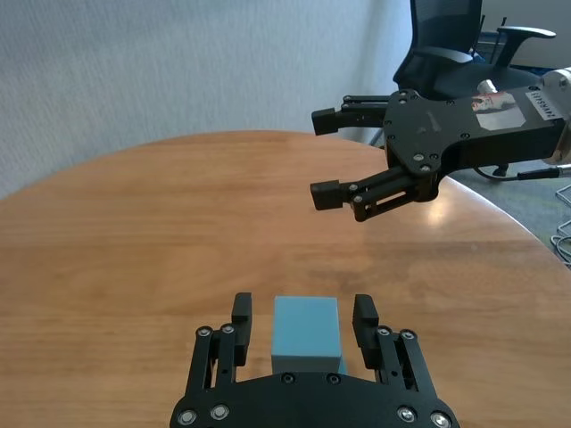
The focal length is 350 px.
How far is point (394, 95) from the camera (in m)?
0.252
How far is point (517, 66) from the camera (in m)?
2.769
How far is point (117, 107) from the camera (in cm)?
48.6
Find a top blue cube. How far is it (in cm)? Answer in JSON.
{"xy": [305, 334], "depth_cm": 14.9}
